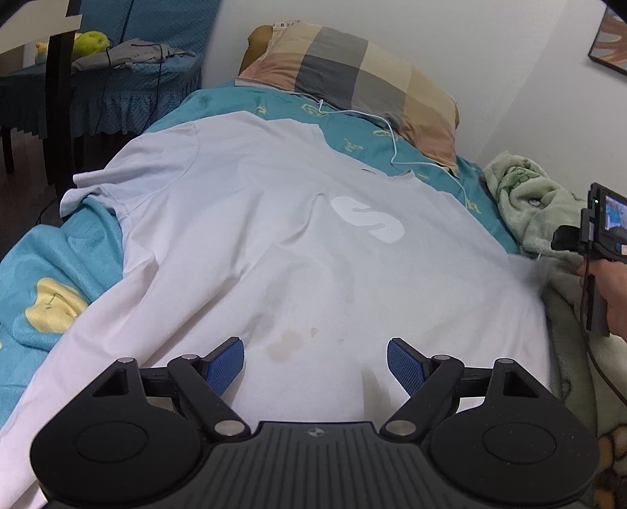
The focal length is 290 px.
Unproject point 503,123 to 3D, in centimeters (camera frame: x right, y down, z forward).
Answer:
(89.0, -71.8, 104.5)

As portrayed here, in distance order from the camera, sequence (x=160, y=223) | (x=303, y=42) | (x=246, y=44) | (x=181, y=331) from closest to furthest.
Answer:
(x=181, y=331), (x=160, y=223), (x=303, y=42), (x=246, y=44)

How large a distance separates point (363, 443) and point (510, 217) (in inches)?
30.14

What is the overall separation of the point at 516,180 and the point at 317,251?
724 millimetres

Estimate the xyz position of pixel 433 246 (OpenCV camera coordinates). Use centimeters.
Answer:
(15.2, -3.6, 36.0)

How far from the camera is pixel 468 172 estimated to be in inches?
31.79

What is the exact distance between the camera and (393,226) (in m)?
0.366

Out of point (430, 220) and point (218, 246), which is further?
point (430, 220)

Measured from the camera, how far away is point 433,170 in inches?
26.85

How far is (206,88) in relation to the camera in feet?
3.174

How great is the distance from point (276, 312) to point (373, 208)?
0.224 meters

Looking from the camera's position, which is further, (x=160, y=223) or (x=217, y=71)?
(x=217, y=71)

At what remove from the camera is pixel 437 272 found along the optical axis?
321 mm

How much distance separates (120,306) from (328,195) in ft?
0.895

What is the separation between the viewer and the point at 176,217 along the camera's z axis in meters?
0.234

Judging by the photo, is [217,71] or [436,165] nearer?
[436,165]

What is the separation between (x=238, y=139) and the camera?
36.9 centimetres

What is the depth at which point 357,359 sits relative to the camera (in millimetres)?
217

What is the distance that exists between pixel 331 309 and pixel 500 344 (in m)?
0.201

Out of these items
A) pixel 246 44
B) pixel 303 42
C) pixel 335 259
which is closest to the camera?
pixel 335 259

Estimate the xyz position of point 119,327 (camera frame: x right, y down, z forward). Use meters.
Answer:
(-0.111, 0.030, 0.137)

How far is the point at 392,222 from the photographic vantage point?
1.224ft

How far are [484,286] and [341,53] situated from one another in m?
0.807
